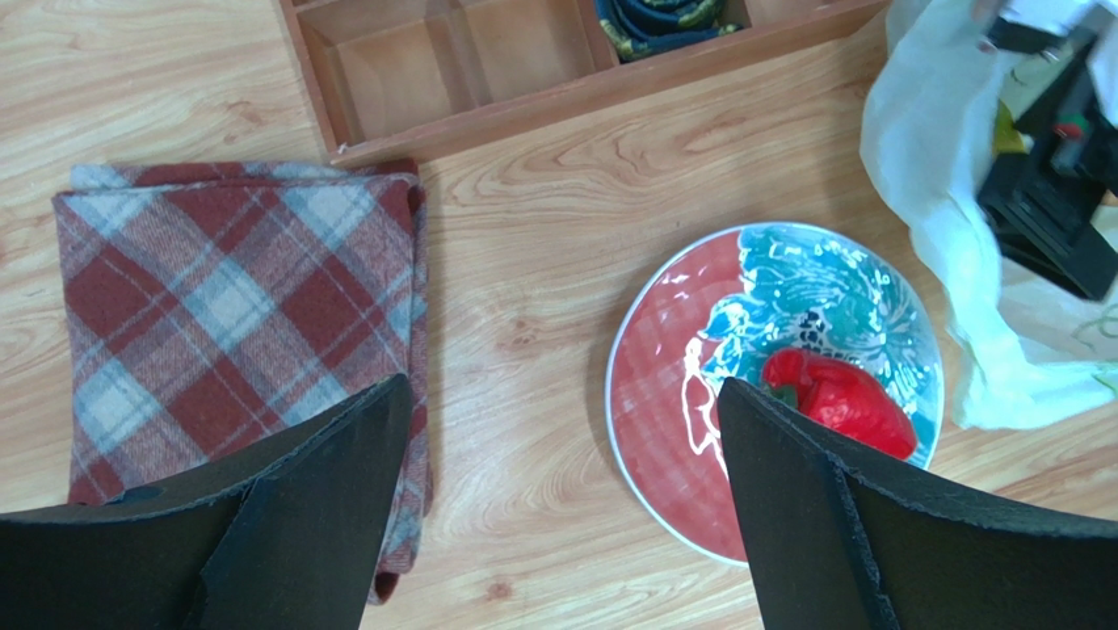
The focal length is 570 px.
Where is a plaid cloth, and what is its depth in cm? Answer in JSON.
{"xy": [235, 301], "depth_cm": 33.5}
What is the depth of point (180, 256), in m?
0.33
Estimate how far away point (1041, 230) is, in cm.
22.4
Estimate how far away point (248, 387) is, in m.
0.34
